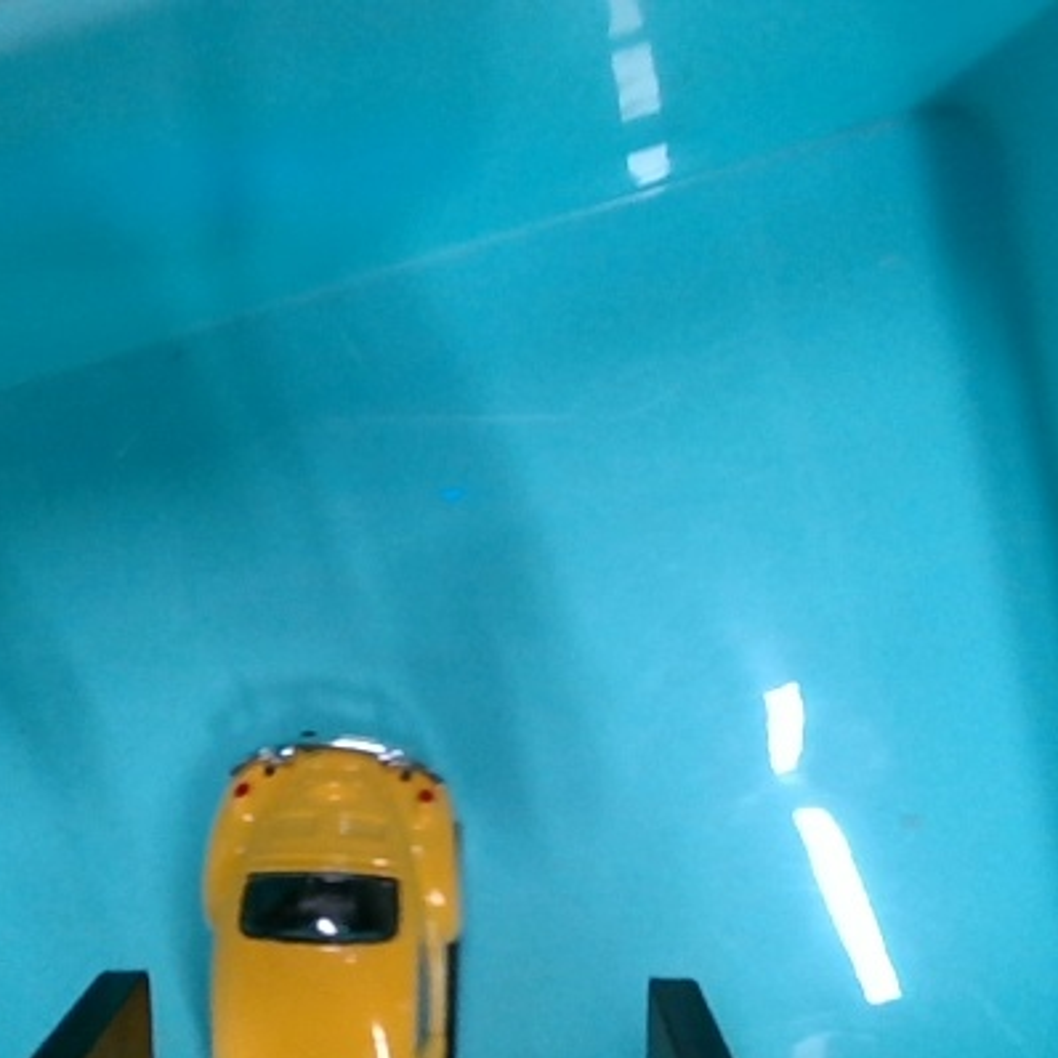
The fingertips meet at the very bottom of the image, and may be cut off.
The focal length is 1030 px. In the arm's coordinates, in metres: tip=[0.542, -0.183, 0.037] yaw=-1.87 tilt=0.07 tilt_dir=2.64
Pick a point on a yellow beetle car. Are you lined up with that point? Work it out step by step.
Yellow beetle car: pixel (333, 1038)
Where the gripper would land: (413, 961)
Offset right in the image ≈ -0.014 m
Offset up in the image ≈ -0.013 m
Image right, in the arm's axes = (cos(yaw), sin(yaw)) = (cos(-1.87), sin(-1.87)) = (-0.295, -0.956)
Image up, in the arm's axes = (-sin(yaw), cos(yaw)) = (0.956, -0.295)
Move = offset right × image right + offset up × image up = -0.014 × (-0.295, -0.956) + (-0.013) × (0.956, -0.295) = (-0.008, 0.017) m
New position = tip + move = (0.542, -0.183) + (-0.008, 0.017) = (0.534, -0.166) m
Distance to move = √((-0.008)² + 0.017²) = 0.019 m
Lined up (within 0.02 m)? 0.019 < 0.02, so yes
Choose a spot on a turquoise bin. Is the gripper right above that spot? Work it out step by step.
Turquoise bin: pixel (894, 532)
Where the gripper would land: (413, 961)
Offset right in the image ≈ 0.090 m
Offset up in the image ≈ 0.074 m
Image right, in the arm's axes = (cos(yaw), sin(yaw)) = (cos(-1.87), sin(-1.87)) = (-0.295, -0.956)
Image up, in the arm's axes = (-sin(yaw), cos(yaw)) = (0.956, -0.295)
Move = offset right × image right + offset up × image up = 0.090 × (-0.295, -0.956) + 0.074 × (0.956, -0.295) = (0.044, -0.108) m
New position = tip + move = (0.542, -0.183) + (0.044, -0.108) = (0.586, -0.291) m
Distance to move = √(0.044² + (-0.108)²) = 0.117 m
Lined up (within 0.02 m)? 0.117 ≥ 0.02, so no
